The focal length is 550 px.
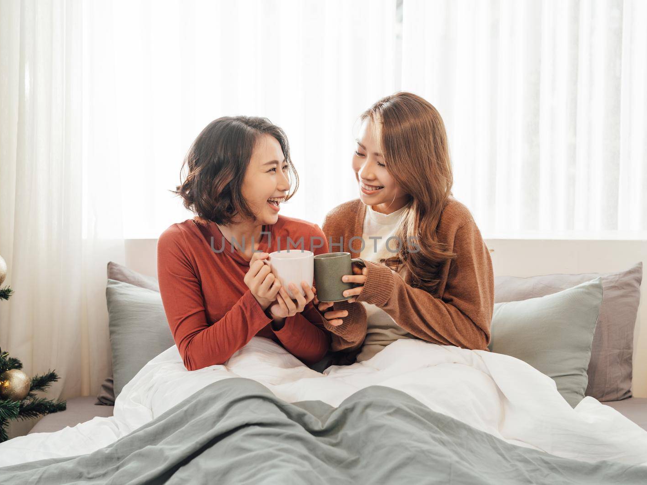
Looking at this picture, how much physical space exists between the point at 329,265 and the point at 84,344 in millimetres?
1302

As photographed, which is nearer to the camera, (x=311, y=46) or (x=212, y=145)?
(x=212, y=145)

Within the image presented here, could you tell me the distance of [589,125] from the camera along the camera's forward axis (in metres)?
2.11

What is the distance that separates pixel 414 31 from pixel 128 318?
149 cm

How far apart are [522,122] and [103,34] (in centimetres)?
161

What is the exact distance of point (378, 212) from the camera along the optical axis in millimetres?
1640

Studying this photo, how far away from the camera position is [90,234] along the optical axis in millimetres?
2020

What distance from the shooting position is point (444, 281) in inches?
59.1

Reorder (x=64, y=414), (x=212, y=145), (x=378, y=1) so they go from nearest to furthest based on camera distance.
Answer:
(x=212, y=145) < (x=64, y=414) < (x=378, y=1)

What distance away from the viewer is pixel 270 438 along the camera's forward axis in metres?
1.01

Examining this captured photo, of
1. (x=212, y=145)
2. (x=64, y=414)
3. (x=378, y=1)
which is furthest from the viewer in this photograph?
(x=378, y=1)

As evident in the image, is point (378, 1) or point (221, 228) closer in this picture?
point (221, 228)

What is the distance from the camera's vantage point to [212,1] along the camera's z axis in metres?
2.09

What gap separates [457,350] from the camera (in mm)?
1424

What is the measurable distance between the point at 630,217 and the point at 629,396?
69 centimetres

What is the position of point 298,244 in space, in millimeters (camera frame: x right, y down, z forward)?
(-69, 6, 1538)

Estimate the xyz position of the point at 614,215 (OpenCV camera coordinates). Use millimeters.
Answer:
(1130, -106, 2138)

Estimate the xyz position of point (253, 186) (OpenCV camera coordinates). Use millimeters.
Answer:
(-182, -146, 1426)

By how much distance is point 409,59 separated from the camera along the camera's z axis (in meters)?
2.10

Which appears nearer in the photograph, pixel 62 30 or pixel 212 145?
pixel 212 145

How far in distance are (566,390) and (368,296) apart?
0.76m

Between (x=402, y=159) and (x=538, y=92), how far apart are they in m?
0.99

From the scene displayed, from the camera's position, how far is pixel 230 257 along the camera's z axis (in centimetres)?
152
